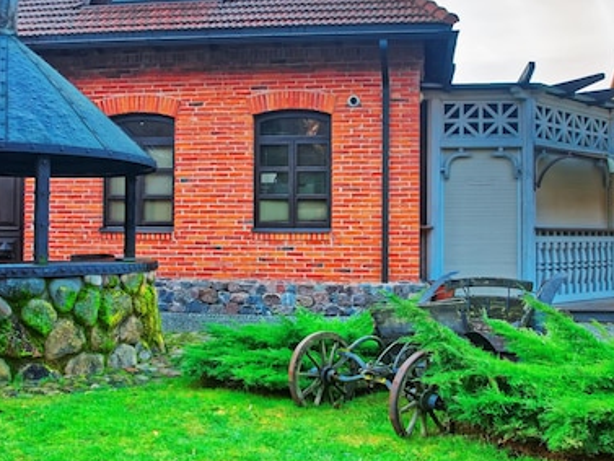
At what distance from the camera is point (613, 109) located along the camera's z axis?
495 inches

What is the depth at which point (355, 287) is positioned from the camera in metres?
10.5

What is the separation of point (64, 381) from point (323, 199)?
512 cm

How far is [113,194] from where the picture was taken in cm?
1160

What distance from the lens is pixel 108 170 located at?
29.1 ft

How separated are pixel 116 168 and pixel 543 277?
633 cm

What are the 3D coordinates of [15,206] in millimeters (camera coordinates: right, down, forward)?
(-4500, -384, 12018)

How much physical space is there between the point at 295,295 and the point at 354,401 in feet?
15.9

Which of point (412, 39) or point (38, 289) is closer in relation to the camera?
point (38, 289)

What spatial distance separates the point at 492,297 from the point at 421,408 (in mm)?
2141

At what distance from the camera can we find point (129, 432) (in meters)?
4.95

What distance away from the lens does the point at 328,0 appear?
1100cm

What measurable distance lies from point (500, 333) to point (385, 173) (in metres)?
5.94

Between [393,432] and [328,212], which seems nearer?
[393,432]

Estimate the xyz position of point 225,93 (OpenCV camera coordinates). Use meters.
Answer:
(-1.18, -1.99, 11.07)

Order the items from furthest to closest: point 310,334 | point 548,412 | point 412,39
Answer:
point 412,39
point 310,334
point 548,412

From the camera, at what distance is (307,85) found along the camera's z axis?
10.8 meters

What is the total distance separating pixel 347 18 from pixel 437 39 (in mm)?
1291

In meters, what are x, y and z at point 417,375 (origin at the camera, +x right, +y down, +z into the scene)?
(0.72, 0.94, 4.91)

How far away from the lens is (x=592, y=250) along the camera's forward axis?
12.3 meters

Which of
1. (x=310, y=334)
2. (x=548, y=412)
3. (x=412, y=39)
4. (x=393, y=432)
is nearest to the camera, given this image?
(x=548, y=412)

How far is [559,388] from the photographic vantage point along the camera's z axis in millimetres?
4231

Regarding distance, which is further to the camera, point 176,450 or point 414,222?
point 414,222
